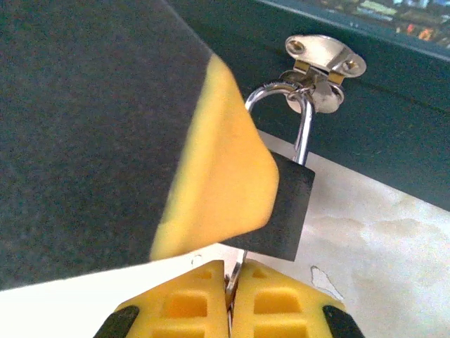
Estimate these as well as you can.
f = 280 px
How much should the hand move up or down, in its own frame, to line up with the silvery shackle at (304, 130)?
Up: 4.7 cm
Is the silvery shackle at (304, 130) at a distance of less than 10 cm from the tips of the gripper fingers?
Yes
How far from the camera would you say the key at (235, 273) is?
8.0 cm
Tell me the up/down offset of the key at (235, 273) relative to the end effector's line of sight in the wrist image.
Up: 1.1 cm
